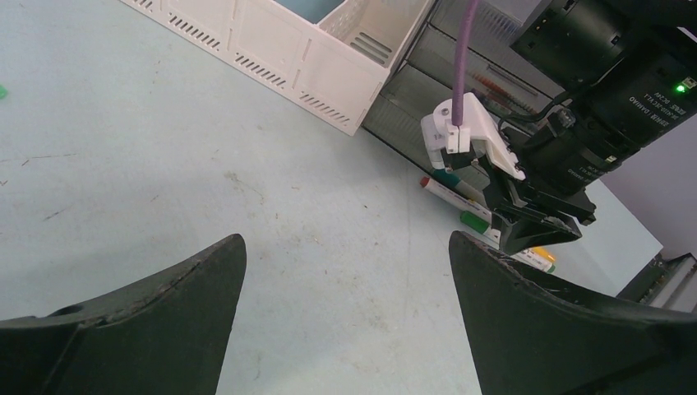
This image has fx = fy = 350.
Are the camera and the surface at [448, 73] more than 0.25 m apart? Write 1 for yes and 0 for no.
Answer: 1
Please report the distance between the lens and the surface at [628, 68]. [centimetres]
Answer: Approximately 22.2 cm.
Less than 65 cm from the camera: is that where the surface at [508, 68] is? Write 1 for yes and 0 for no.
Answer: 1
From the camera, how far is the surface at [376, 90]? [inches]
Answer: The depth is 14.0 in.
